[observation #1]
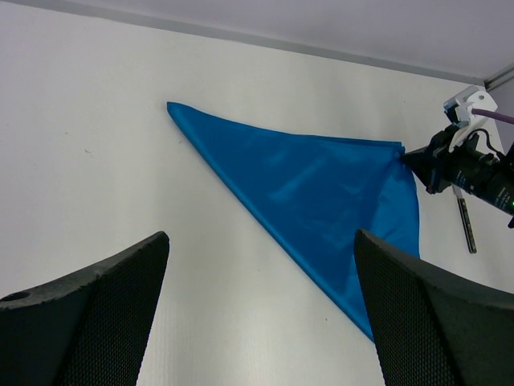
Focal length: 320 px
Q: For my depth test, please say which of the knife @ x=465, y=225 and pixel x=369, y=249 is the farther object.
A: knife @ x=465, y=225
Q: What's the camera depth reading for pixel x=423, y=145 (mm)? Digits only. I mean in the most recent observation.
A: 675
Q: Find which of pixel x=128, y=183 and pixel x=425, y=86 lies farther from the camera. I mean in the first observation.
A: pixel x=425, y=86
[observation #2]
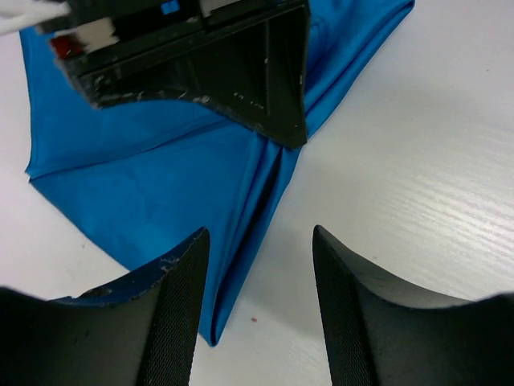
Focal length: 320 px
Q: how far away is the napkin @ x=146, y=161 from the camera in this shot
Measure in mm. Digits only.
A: 241
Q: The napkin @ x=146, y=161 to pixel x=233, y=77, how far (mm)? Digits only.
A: 129
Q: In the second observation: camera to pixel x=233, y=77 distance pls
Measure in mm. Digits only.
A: 140
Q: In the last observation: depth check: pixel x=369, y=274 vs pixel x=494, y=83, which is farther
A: pixel x=494, y=83
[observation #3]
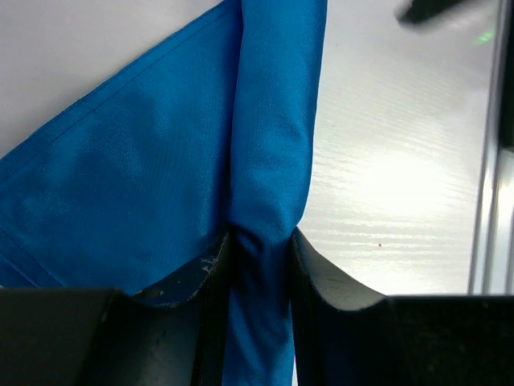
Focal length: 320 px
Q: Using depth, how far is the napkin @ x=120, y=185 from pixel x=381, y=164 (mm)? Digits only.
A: 146
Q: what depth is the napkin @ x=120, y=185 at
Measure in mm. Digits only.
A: 133
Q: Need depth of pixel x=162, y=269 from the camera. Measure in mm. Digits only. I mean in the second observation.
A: 96
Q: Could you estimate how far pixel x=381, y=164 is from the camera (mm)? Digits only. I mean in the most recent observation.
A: 192
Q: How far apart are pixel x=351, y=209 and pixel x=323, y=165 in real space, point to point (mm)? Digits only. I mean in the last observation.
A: 32
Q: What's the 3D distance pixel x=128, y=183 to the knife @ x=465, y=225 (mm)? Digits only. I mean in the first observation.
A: 657
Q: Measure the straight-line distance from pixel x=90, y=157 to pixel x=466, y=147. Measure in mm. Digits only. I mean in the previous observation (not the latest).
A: 271
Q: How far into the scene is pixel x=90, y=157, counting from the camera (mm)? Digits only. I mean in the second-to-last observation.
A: 259
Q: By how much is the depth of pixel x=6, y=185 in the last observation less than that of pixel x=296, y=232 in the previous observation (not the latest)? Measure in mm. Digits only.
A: 82
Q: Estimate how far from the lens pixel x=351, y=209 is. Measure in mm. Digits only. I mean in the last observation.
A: 183
